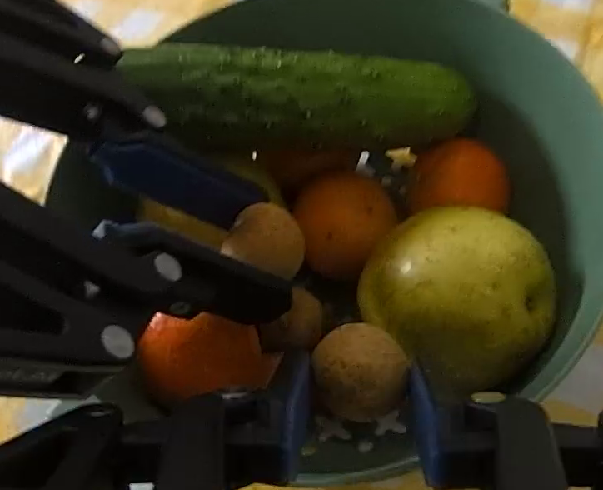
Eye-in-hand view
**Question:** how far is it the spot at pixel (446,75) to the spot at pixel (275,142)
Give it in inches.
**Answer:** 2.8

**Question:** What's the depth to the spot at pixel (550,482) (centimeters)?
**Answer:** 7.1

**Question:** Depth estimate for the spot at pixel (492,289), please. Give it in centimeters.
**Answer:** 18.1

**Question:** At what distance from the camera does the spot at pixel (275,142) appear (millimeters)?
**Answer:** 220

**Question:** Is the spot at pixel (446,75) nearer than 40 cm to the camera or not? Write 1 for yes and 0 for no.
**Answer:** 1

